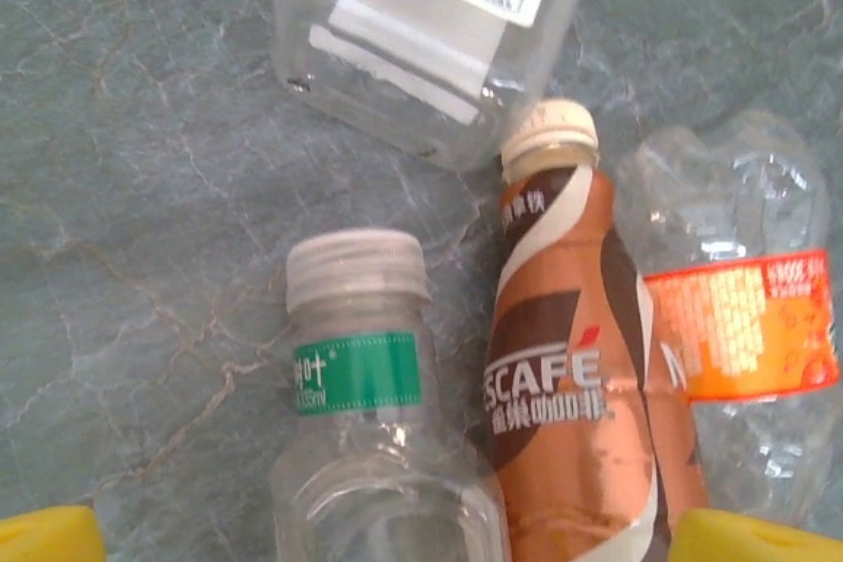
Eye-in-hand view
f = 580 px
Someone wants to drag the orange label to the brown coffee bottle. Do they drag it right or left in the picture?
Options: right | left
left
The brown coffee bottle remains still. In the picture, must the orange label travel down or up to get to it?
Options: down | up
down
